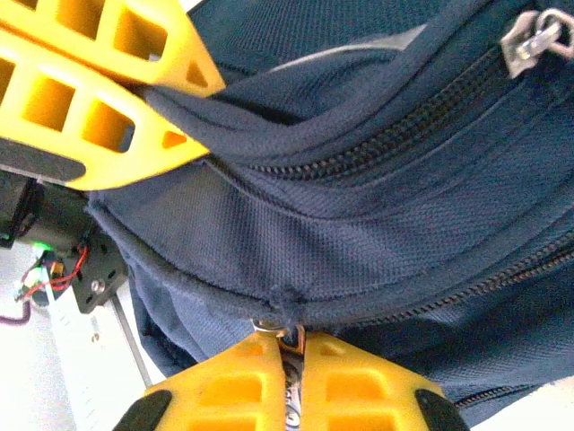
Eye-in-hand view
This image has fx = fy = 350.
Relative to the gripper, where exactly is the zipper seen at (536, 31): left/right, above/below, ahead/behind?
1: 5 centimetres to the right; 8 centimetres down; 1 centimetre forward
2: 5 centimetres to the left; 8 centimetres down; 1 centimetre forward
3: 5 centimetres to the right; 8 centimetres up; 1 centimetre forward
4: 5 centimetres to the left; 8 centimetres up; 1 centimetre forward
3
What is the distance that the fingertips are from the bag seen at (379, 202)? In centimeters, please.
5 centimetres.
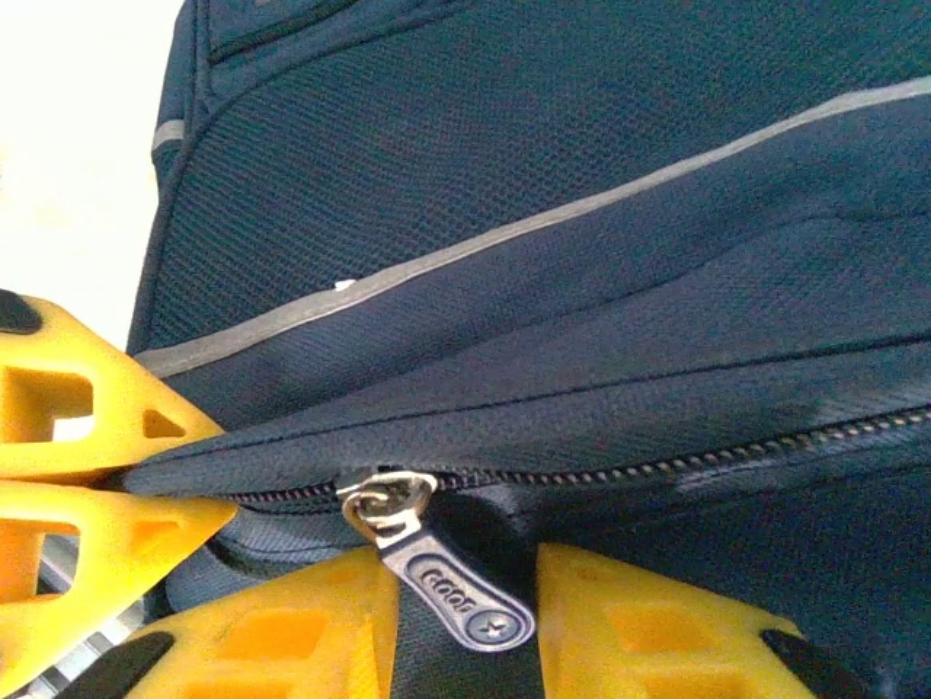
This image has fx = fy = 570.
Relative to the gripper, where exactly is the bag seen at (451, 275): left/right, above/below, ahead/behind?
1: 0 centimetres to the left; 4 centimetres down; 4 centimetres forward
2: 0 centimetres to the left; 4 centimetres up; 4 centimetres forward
2
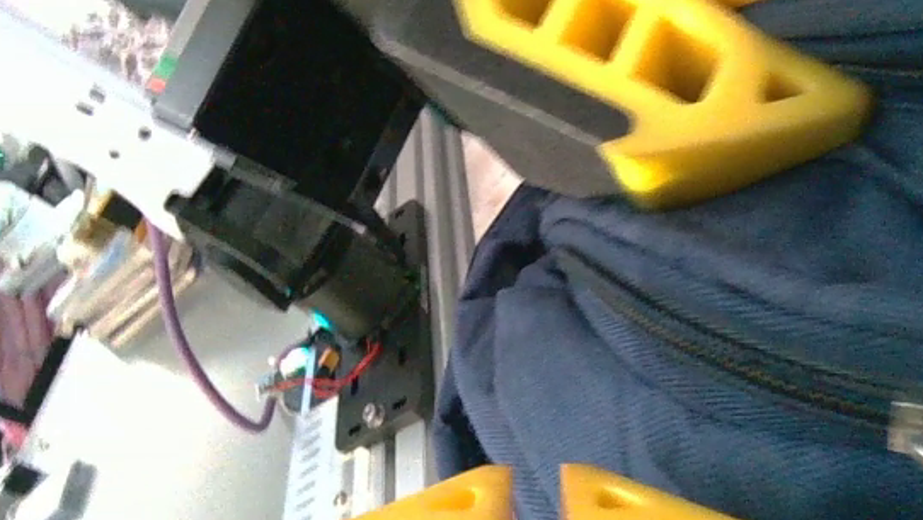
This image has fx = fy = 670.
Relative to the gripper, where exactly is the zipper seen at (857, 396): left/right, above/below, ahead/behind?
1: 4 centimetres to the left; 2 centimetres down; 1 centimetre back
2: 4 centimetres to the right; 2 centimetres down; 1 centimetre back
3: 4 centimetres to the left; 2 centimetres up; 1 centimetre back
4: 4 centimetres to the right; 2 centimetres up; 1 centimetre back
4
